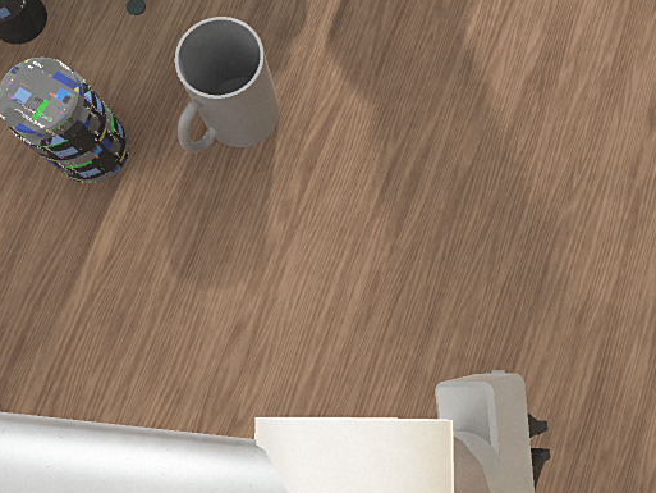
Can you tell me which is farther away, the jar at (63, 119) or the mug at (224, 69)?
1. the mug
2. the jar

1. the mug

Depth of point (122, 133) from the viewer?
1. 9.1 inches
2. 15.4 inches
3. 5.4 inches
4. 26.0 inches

4. 26.0 inches

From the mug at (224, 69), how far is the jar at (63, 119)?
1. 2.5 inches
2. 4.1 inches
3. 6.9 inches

3. 6.9 inches

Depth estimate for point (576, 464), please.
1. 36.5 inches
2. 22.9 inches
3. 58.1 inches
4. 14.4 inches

2. 22.9 inches

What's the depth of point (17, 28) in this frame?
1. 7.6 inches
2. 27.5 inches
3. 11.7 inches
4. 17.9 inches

2. 27.5 inches

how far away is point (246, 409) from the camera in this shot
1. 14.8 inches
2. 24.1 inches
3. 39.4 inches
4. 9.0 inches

2. 24.1 inches

